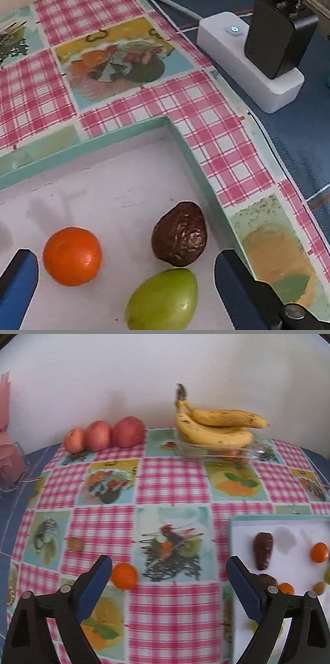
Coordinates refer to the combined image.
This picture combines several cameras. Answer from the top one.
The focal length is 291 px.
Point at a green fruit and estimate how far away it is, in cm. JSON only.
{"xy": [162, 307], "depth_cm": 15.1}
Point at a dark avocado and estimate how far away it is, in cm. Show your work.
Position in the image: (179, 234)
Endpoints: (158, 259), (203, 214)
Apparent size = sqrt((203 - 158)**2 + (259 - 214)**2) = 64 px
True size ~ 4.0 cm
Distance = focal length * true size / apparent size = 291 * 4.0 / 64 = 18.2 cm
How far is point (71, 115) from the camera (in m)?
0.246
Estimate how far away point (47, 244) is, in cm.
17.9
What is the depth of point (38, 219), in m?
0.216
